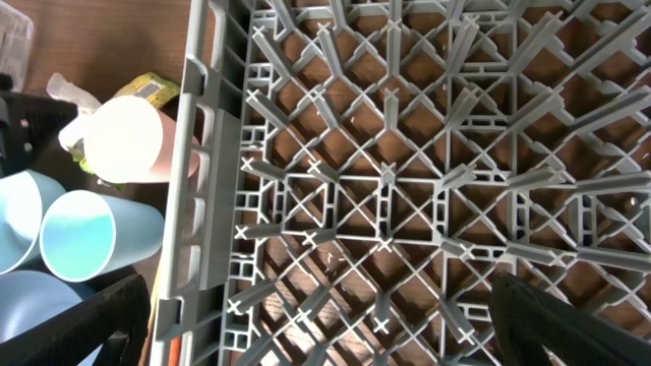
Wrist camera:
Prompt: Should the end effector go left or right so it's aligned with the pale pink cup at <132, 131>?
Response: left

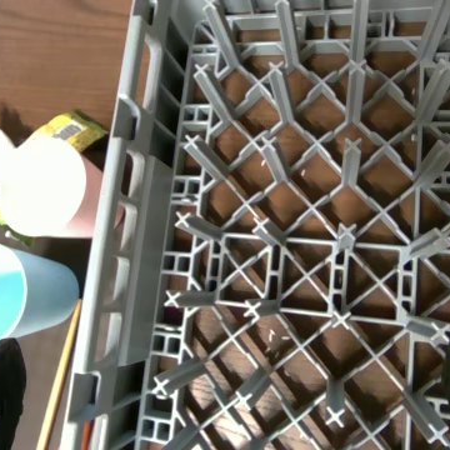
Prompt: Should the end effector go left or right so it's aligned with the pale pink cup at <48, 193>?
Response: left

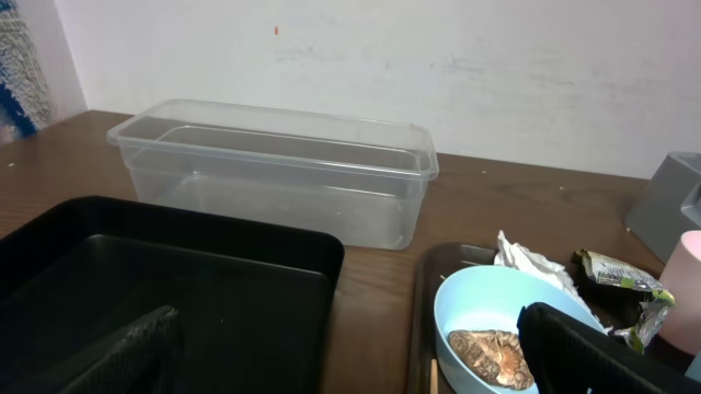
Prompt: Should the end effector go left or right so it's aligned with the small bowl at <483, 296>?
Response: right

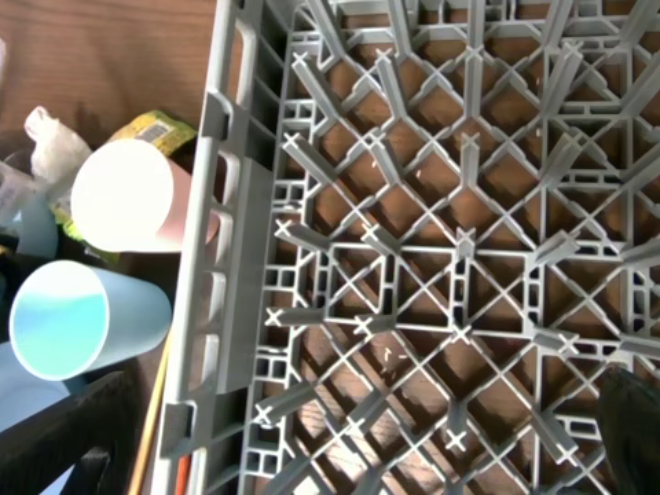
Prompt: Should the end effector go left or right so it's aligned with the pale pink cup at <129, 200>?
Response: left

